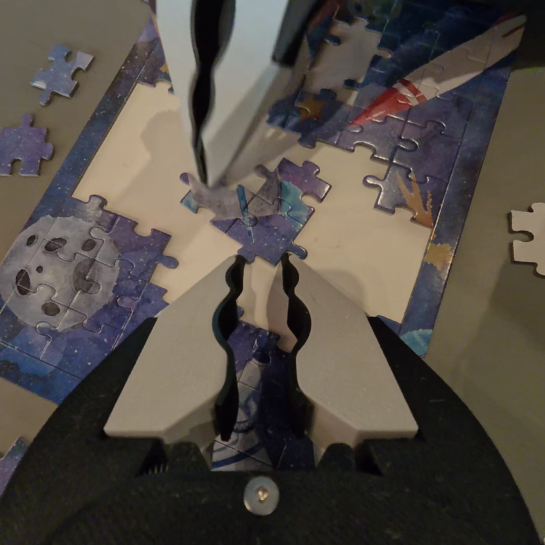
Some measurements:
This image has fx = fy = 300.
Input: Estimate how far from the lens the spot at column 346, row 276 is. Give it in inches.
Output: Looks like 6.0 in.
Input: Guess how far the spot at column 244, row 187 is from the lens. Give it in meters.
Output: It's about 0.166 m away.
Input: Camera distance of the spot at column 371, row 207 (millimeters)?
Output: Its depth is about 162 mm.
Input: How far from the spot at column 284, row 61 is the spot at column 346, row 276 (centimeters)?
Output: That's roughly 9.3 cm.
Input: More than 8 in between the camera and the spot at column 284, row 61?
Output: no
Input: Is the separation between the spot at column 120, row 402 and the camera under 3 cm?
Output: no
